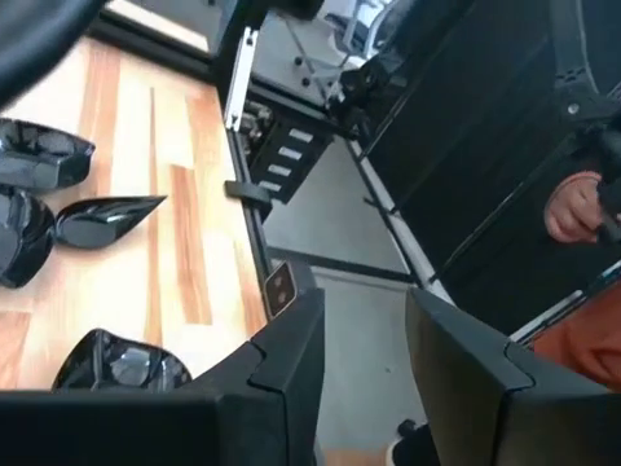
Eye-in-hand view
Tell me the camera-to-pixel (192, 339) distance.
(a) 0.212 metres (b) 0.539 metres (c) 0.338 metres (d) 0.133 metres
(c)

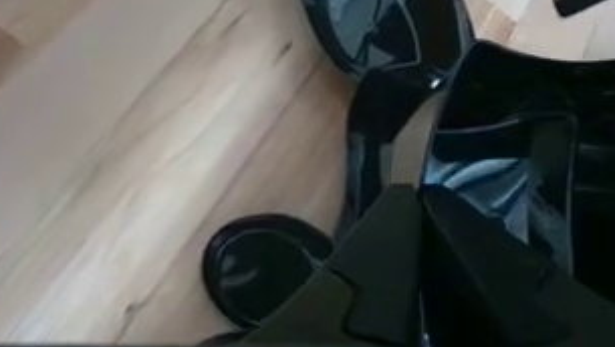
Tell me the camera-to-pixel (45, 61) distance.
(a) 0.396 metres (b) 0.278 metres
(b)

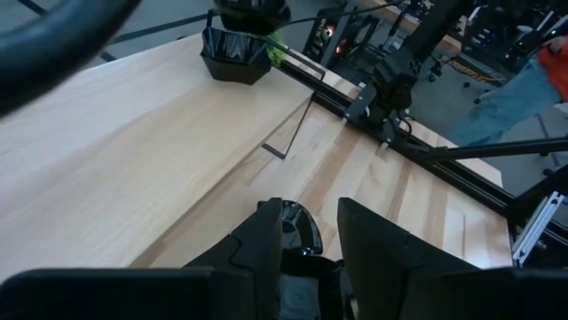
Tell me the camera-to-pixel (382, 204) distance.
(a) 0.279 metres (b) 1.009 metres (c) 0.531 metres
(c)

